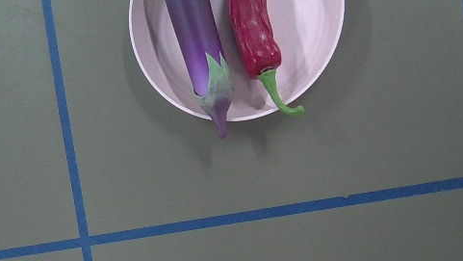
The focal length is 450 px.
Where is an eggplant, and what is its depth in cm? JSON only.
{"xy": [192, 29], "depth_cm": 39.1}
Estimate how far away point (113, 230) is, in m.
0.46
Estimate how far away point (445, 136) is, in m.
0.41
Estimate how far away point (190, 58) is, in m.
0.39
